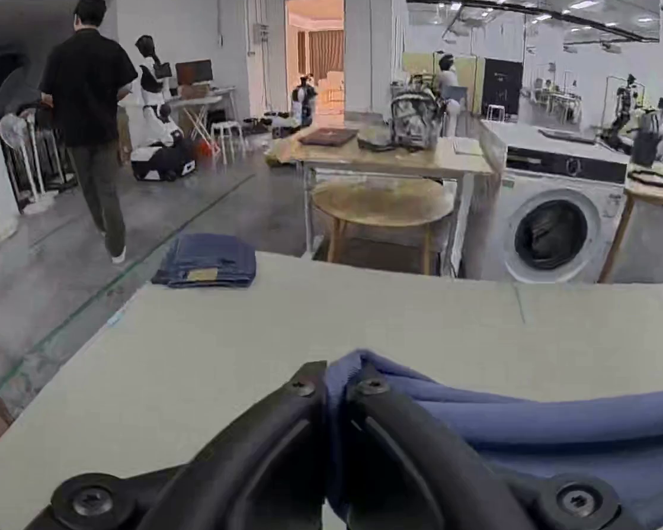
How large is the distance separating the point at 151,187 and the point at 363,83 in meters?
4.129

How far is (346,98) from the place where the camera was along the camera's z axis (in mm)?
5642

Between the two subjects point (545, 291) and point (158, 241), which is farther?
point (158, 241)

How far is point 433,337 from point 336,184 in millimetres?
1337

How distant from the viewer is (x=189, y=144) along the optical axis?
10.721 ft

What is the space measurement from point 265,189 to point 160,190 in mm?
1151

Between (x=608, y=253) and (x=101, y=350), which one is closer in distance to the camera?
(x=101, y=350)

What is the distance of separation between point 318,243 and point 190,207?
1.381 metres

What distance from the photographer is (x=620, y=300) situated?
0.766m

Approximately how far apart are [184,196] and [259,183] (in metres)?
0.751

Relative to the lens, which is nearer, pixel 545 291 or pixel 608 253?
pixel 545 291

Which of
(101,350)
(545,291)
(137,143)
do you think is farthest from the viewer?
(137,143)

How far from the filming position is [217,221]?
254.1 cm

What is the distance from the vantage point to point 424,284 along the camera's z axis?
2.966 feet

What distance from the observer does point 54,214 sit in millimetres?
2671

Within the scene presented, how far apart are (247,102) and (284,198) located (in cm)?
343.8

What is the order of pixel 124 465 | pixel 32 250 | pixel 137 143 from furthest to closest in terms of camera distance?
pixel 137 143
pixel 32 250
pixel 124 465

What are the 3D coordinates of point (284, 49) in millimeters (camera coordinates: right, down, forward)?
(-889, -3966, 5338)

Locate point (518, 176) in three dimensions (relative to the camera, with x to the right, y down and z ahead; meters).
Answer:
(0.736, -0.328, 1.163)

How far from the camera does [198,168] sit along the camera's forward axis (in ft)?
12.114

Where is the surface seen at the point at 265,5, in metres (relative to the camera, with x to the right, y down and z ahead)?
(-1.221, -4.706, 4.834)

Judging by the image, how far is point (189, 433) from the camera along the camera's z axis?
1.702 ft

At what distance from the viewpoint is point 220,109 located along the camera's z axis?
469.5cm
